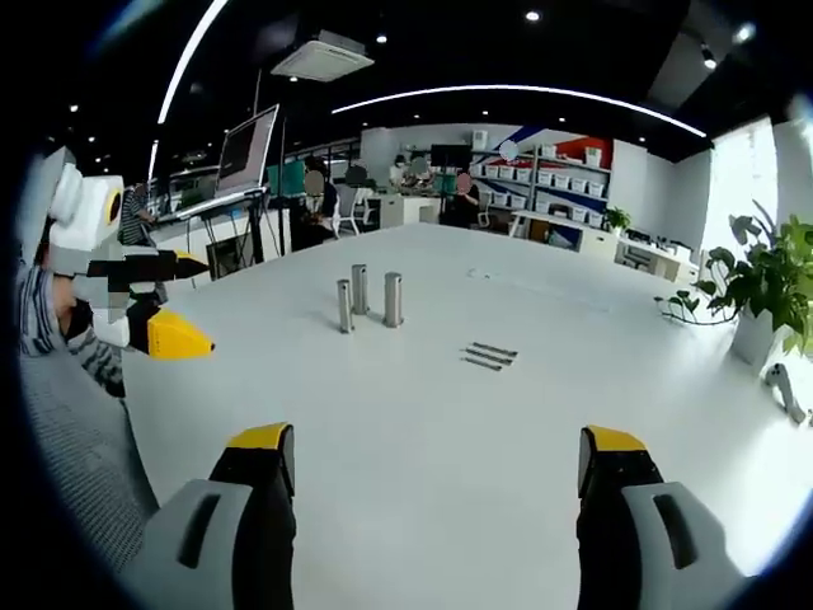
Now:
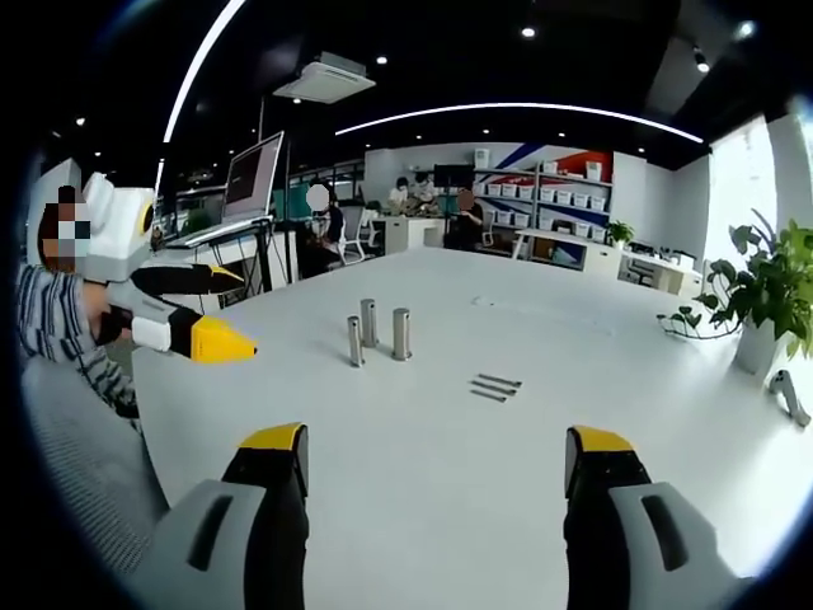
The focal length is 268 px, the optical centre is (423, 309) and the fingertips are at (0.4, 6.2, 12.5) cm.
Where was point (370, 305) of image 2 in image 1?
[361, 270]
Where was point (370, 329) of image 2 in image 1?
[361, 296]
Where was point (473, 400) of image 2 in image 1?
[466, 369]
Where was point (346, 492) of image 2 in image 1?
[333, 465]
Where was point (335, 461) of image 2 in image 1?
[323, 433]
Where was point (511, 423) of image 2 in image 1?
[506, 395]
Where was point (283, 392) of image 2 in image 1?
[270, 361]
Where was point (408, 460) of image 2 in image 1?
[398, 430]
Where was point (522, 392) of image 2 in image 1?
[518, 362]
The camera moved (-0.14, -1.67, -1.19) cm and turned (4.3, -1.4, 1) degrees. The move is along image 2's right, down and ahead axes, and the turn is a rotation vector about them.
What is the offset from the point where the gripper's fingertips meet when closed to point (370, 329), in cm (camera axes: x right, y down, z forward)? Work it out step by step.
Match in image 1: (361, 296)
Lens distortion: small
With the camera's turn undone = (361, 296) rotated by (-4.3, 1.4, -1) degrees = (368, 317)
Parallax in y = 317 - 329 = -12 px
Pixels from centre = 317 - 309 = 8 px
Depth = (focal length * move down - pixels from centre * move ahead) / parallax = (268 * (-1.67) - 8 * (-1.19)) / (-12) = (-447.56 - (-9.52)) / (-12) = -438.04 / (-12) = 36.5 cm
Right of the camera ≈ -7.4 cm
Down from the camera ≈ 2.8 cm
From the fingertips = (right, down, depth) - fingertips = (-7.4, 2.8, 36.5) - (0.4, 6.2, 12.5) = (-7.8, -3.4, 24.0) cm
If I closed now, would that point be between the fingertips? no
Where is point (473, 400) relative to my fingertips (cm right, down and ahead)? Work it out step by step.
Match in image 1: (466, 369)
Lens distortion: too large to triangulate
Depth by eye ≈ 26.8 cm
Right of the camera ≈ 5.2 cm
Down from the camera ≈ 9.6 cm
From the fingertips = (right, down, depth) - fingertips = (5.2, 9.6, 26.8) - (0.4, 6.2, 12.5) = (4.8, 3.4, 14.3) cm
If I closed now, would that point be between the fingertips? no
